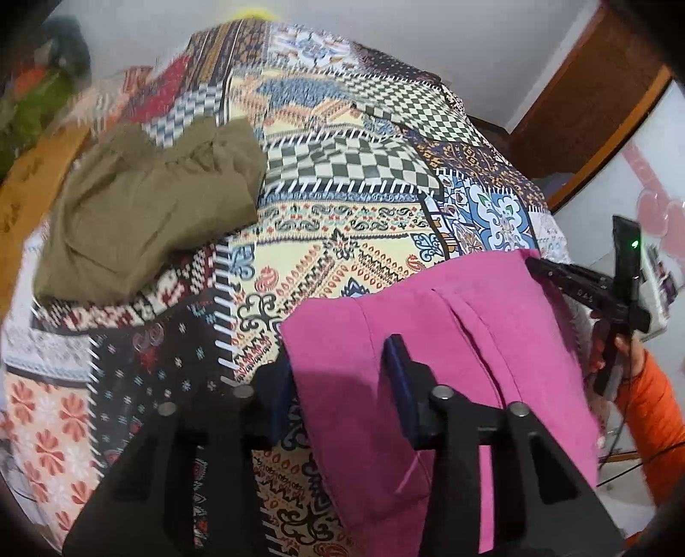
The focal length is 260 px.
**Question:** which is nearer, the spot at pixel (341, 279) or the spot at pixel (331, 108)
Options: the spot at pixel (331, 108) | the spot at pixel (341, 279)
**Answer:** the spot at pixel (341, 279)

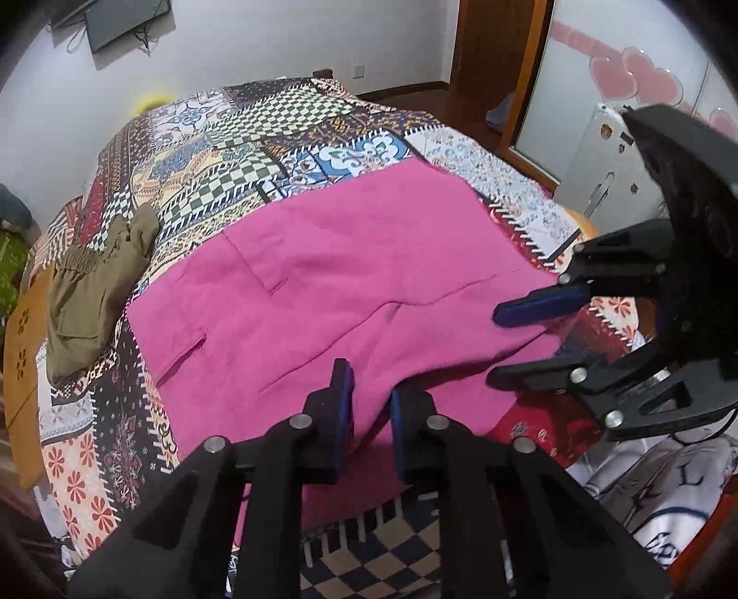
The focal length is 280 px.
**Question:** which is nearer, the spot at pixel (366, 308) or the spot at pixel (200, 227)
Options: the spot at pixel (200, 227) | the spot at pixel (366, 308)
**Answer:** the spot at pixel (366, 308)

